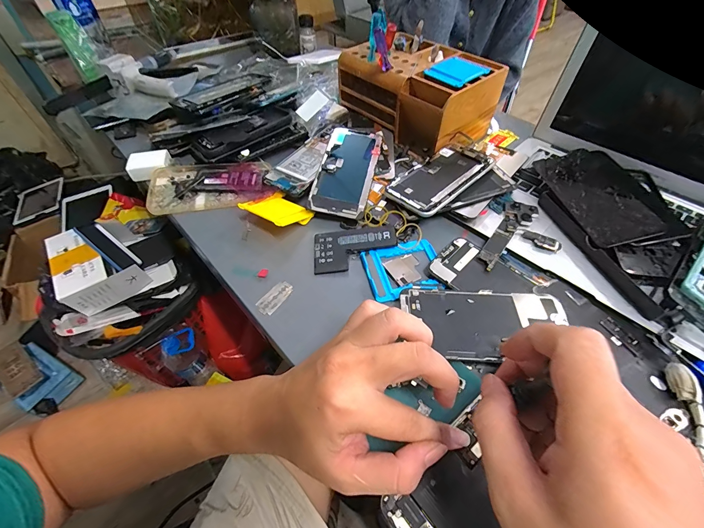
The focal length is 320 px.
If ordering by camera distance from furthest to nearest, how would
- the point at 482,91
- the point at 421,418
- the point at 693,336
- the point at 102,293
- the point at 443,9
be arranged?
1. the point at 102,293
2. the point at 443,9
3. the point at 482,91
4. the point at 693,336
5. the point at 421,418

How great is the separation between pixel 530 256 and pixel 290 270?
0.880ft

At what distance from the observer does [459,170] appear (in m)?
0.41

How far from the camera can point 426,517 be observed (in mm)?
208

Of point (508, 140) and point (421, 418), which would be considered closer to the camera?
point (421, 418)

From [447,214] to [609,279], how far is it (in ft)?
0.58

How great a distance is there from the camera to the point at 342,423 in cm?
19.5

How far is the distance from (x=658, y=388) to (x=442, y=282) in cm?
19.4

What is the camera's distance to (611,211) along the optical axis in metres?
0.35

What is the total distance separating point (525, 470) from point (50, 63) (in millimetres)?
1101

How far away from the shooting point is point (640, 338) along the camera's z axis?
29.7cm

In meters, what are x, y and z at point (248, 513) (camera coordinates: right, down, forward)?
(-0.125, 0.302, 0.389)

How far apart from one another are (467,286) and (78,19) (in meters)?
0.85

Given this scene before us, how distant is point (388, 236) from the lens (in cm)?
37.6

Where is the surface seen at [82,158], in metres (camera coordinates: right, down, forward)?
(-1.447, -0.564, 1.729)

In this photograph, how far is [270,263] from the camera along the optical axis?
0.37m

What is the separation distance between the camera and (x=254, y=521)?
1.271ft

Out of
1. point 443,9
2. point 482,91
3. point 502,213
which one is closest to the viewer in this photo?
point 502,213

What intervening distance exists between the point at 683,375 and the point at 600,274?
0.358 ft

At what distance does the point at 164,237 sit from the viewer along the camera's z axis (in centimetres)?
82.4

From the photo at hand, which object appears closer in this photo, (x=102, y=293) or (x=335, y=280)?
(x=335, y=280)

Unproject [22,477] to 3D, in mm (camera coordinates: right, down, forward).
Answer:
(-258, 167, 252)

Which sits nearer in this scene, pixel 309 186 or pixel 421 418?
pixel 421 418
